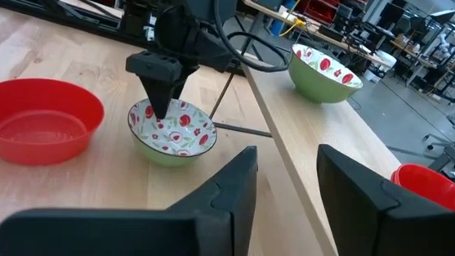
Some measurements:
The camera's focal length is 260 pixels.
Right or left: which way to slide the gripper toward the red mini bowl near (50,112)? -> left
Which way must you shift to be aligned with the patterned bowl near (173,138): left or right? -> left
Along the approach axis only, how far from the fingertips to the patterned bowl near (173,138)? -> approx. 0.272 m
Moving forward 0.1 m along where it's aimed, does the hand stay short of the red mini bowl near (50,112)? (yes/no) -> yes
